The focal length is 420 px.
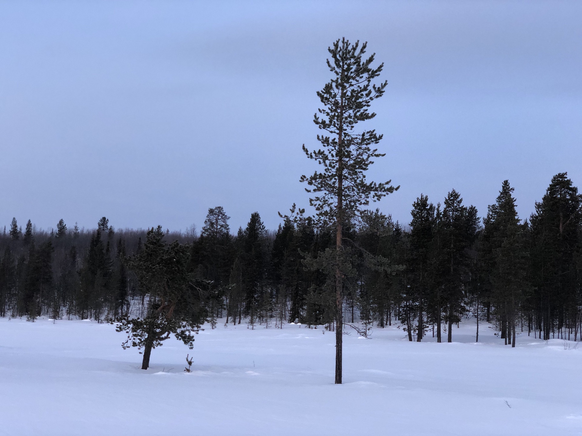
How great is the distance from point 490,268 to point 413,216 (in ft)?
36.1

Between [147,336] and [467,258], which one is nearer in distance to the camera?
[147,336]

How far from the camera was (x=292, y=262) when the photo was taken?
68062 millimetres

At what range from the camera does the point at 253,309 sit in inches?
2628

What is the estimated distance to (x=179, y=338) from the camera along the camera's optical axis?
789 inches

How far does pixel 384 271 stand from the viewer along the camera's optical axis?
5922 centimetres

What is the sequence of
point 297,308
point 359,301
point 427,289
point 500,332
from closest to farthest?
point 359,301, point 427,289, point 500,332, point 297,308

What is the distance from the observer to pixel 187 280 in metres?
20.2

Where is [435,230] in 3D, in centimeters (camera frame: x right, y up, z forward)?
(1899, -161, 5484)

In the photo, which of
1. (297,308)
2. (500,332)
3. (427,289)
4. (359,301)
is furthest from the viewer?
(297,308)

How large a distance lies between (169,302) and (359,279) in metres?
53.5

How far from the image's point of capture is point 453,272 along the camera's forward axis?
4519 cm

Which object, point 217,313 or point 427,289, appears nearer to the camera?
point 427,289

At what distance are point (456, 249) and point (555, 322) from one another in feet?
84.2

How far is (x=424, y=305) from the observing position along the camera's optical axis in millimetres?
46781

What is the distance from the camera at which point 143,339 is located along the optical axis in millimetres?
19938

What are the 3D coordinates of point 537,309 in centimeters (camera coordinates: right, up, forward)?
(2943, -1099, 4994)

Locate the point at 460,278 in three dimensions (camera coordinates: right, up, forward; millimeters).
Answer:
(18241, -6548, 45031)

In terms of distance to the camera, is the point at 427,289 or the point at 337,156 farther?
the point at 427,289

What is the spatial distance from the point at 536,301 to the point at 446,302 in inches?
513

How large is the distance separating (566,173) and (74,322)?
7774 cm

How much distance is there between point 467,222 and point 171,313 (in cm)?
6734

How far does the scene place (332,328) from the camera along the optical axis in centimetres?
6200
